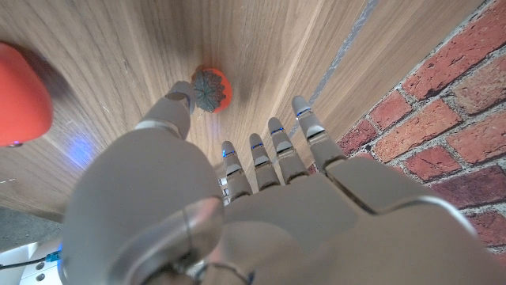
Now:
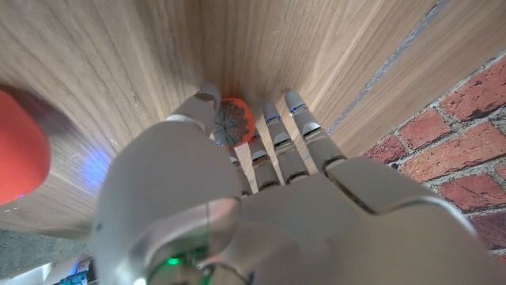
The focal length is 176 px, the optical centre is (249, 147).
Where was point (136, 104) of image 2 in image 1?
[126, 71]
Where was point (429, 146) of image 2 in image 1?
[395, 125]
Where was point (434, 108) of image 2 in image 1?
[397, 90]
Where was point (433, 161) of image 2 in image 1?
[399, 139]
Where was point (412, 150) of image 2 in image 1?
[381, 131]
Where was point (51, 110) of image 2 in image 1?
[51, 72]
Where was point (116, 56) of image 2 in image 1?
[109, 22]
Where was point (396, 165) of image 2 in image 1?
[369, 147]
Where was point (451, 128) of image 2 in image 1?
[411, 107]
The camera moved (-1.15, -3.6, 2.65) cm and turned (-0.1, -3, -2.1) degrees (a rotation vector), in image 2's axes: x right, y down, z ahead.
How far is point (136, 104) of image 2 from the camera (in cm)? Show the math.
Same point in image 1: (126, 71)
Lens distortion: small, but non-square pixels can throw off triangulation
Depth ≈ 13.5 cm
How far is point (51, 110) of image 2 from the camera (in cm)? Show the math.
Same point in image 1: (51, 72)
Lens distortion: small, but non-square pixels can throw off triangulation
Depth ≈ 11.7 cm
